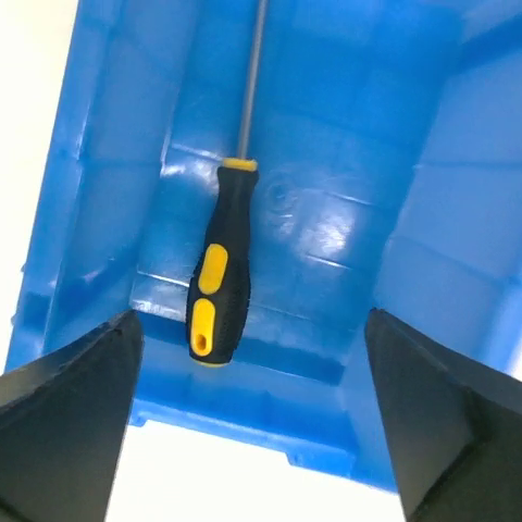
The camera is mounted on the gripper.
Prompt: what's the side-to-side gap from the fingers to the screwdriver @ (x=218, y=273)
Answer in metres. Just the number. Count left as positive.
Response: +0.019

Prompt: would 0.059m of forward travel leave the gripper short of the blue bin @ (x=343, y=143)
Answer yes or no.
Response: yes

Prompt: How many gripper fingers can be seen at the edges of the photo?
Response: There are two gripper fingers visible.

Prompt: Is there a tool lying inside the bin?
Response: Yes, a screwdriver is lying inside the bin.

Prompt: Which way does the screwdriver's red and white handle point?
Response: The handle is black and yellow, and its end points toward the bottom of the photo.

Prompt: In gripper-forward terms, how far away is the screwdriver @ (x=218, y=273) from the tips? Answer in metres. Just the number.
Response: 0.060

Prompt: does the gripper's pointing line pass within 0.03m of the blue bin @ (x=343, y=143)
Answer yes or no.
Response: no

